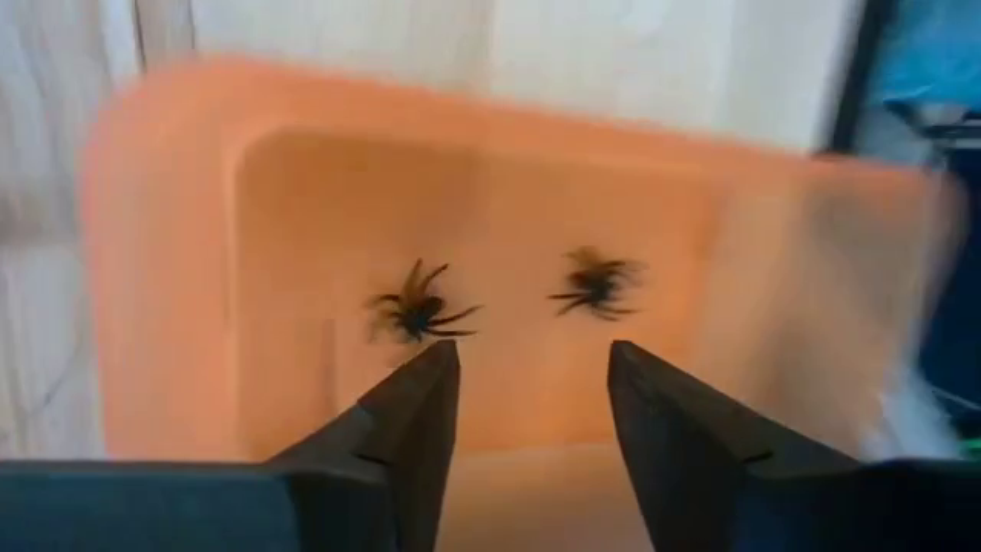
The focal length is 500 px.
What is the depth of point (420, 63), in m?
0.148
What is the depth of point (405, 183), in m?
0.155
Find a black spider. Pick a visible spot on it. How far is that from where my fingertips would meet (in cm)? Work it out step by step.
Where the fingertips would meet: at (539, 367), depth ≈ 11.0 cm
Black spider: at (601, 275), depth ≈ 19.1 cm
Ahead = object depth - fingertip depth = 19.1 - 11.0 = 8.1 cm
Right of the fingertips ≈ 3.1 cm
Down from the fingertips ≈ -2.1 cm
Distance = √(ahead² + right² + down²) = √(8.1² + 3.1² + (-2.1)²) = 8.9 cm
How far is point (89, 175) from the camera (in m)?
0.127
